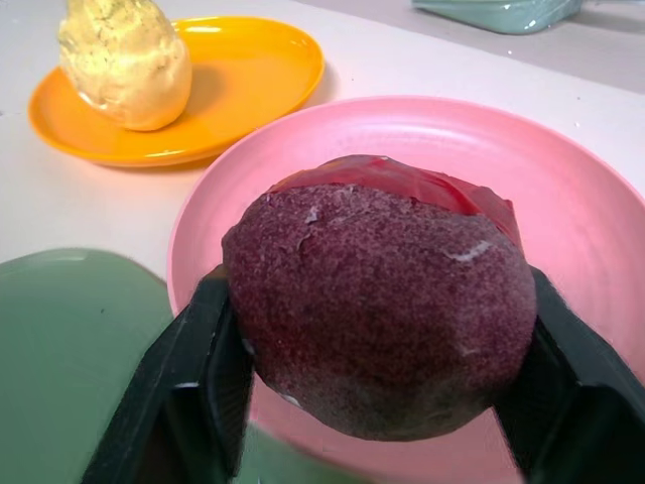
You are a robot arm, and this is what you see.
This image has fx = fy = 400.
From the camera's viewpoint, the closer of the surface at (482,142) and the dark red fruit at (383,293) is the dark red fruit at (383,293).
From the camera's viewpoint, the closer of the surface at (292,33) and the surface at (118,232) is the surface at (118,232).
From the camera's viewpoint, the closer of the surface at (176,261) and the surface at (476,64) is the surface at (176,261).
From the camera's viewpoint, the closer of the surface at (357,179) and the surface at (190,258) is the surface at (357,179).
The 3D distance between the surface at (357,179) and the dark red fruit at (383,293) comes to 20 millimeters.
